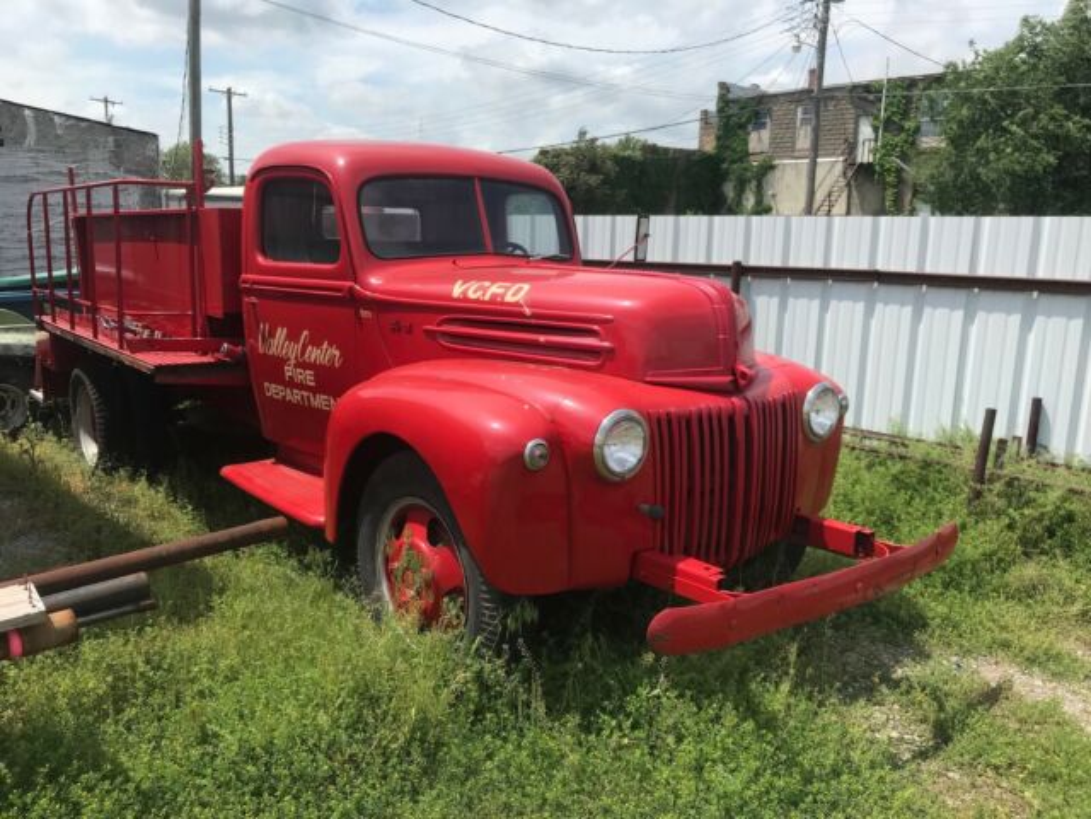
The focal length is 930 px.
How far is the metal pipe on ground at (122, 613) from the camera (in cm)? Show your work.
Edges: (78, 623), (156, 603)
Actual size ≈ 24.4 cm
Size in the image = √((156 − 78)² + (623 − 603)²) = 81 px
Depth = focal length × actual size / size in the image = 930 × 24.4 / 81 = 280.1 cm
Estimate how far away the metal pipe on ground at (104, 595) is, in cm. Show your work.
Edges: (47, 613), (151, 589)
Actual size ≈ 32.1 cm
Size in the image = √((151 − 47)² + (613 − 589)²) = 107 px
Depth = focal length × actual size / size in the image = 930 × 32.1 / 107 = 279.0 cm
